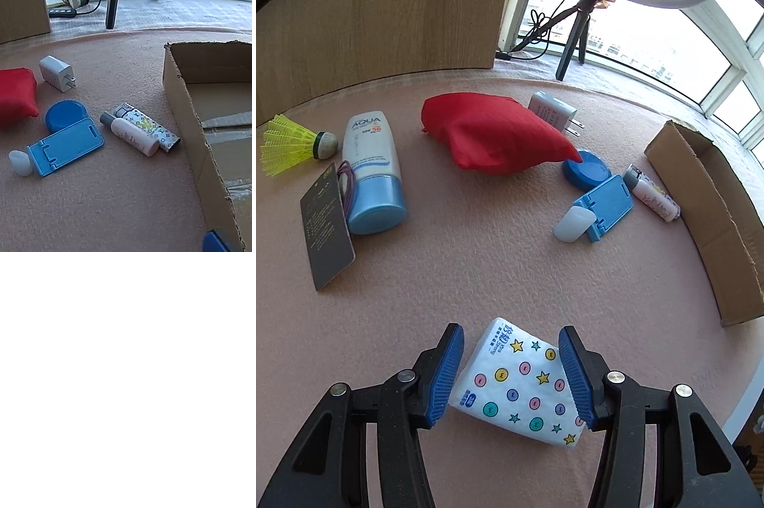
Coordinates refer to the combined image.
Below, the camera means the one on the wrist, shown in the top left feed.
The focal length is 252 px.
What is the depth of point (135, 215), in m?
0.227
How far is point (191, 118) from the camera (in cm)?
21.5
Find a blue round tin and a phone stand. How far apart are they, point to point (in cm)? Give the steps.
Blue round tin: pixel (65, 115), depth ≈ 28.7 cm
Phone stand: pixel (65, 150), depth ≈ 26.5 cm
Difference in the image plane ≈ 4.1 cm
Depth difference = 28.7 - 26.5 = 2.2 cm
Straight-line distance = √(difference in the image plane² + depth difference²) = √(4.1² + 2.2²) = 4.7 cm
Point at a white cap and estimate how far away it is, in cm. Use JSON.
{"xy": [20, 162], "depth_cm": 24.6}
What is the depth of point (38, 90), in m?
0.338
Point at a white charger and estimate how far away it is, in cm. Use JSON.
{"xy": [56, 73], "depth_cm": 30.3}
